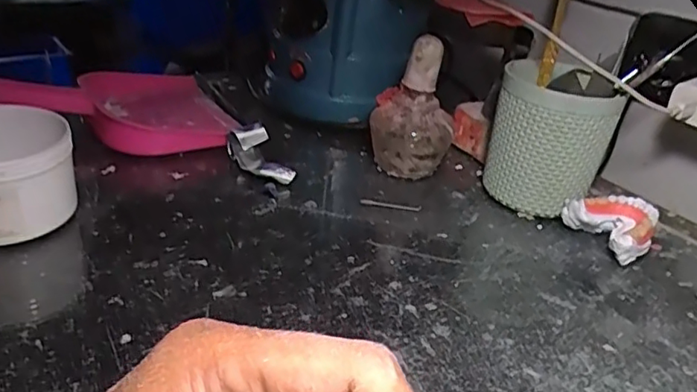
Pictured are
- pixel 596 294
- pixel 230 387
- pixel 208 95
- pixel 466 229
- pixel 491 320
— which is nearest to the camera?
pixel 230 387

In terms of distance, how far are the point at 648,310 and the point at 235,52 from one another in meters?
0.564

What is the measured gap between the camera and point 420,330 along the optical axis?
34.9 cm

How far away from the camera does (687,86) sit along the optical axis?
44.6 centimetres

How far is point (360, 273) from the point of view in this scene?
1.283 ft

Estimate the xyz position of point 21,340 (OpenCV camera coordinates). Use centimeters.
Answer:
(-17.1, 7.5, 30.5)

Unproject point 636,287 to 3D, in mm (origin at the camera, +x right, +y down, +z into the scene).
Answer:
(205, 65, 416)

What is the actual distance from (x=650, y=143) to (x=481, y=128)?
158 mm

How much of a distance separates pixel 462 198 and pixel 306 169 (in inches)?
5.37

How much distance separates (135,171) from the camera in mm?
480

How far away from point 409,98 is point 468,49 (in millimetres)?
235

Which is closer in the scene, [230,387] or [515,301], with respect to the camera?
[230,387]

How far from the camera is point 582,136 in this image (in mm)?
442

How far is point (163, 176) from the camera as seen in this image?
1.597ft

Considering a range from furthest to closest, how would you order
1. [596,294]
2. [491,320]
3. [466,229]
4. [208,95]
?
[208,95] → [466,229] → [596,294] → [491,320]

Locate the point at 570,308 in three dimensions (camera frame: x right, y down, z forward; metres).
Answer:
(0.146, 0.074, 0.385)

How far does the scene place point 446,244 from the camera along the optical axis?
0.436 m

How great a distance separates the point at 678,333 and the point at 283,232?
271 millimetres

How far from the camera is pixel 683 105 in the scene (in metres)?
0.440

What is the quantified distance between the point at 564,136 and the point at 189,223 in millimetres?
285

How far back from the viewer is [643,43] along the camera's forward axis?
0.549 meters

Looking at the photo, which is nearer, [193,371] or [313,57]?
[193,371]

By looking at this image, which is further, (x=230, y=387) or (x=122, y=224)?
(x=122, y=224)
